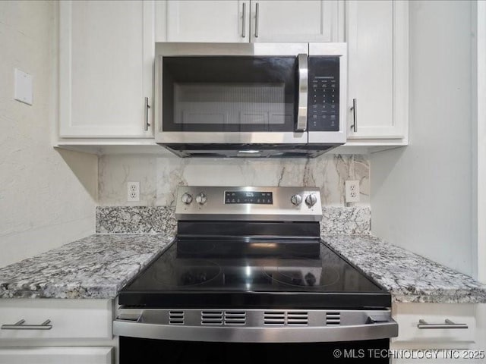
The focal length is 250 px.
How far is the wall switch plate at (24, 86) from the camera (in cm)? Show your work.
Opposite edges: (14, 68), (31, 105)
Real span ≈ 15.5 cm
Apparent span = √((31 - 14)² + (105 - 68)²) = 41 px
Distance from the camera = focal length × real span / apparent span = 250 × 15.5 / 41 = 94.5 cm
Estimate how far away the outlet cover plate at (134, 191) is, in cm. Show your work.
Opposite edges: (133, 181), (133, 201)
Real span ≈ 11.4 cm
Apparent span = 201 - 181 = 20 px
Distance from the camera = focal length × real span / apparent span = 250 × 11.4 / 20 = 142.5 cm
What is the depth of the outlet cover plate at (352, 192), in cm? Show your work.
Opposite edges: (352, 180), (352, 202)
Real span ≈ 12.7 cm
Apparent span = 202 - 180 = 22 px
Distance from the camera = focal length × real span / apparent span = 250 × 12.7 / 22 = 144.3 cm
